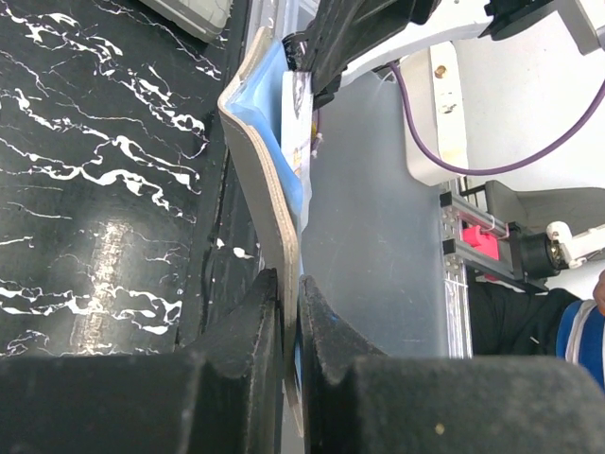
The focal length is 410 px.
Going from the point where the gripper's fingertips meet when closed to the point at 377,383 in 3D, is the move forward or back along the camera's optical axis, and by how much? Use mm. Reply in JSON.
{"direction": "back", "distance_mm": 117}

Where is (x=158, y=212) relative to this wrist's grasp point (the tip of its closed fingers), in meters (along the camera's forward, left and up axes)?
(0.310, 0.157, 0.036)

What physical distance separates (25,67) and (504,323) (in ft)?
3.487

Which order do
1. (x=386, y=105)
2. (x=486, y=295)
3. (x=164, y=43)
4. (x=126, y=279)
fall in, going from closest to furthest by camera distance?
(x=126, y=279), (x=164, y=43), (x=386, y=105), (x=486, y=295)

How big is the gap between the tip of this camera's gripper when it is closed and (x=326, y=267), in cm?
46.6

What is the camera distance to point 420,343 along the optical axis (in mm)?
718

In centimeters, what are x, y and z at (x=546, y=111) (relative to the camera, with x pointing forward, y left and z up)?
(210.0, -124.6, 59.0)

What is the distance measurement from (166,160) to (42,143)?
13.0 cm

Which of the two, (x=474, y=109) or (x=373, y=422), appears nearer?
(x=373, y=422)

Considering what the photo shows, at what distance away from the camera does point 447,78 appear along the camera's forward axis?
2.751ft

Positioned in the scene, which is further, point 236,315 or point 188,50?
point 188,50

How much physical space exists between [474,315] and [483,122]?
5.082ft

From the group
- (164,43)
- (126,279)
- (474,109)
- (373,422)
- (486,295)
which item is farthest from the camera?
(474,109)

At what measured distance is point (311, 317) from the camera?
0.098m

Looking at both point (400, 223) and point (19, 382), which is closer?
point (19, 382)

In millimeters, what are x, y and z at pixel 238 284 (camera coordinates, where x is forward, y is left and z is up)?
(507, 80, -71)

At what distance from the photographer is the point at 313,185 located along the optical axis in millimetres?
636

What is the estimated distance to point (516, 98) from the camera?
7.226 feet

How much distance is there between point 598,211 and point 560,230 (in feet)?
4.045

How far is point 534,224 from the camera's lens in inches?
79.84

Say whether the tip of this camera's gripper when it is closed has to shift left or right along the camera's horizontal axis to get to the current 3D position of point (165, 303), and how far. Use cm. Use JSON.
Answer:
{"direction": "left", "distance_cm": 14.2}

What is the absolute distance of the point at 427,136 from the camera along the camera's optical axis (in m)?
0.801

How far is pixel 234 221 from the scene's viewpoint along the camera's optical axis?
0.527 metres

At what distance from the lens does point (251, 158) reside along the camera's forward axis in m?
0.126

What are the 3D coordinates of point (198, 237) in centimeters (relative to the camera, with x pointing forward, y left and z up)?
(48.5, 12.5, -1.3)

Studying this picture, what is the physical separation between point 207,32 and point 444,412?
1.939 ft

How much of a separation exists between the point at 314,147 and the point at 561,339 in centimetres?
76.5
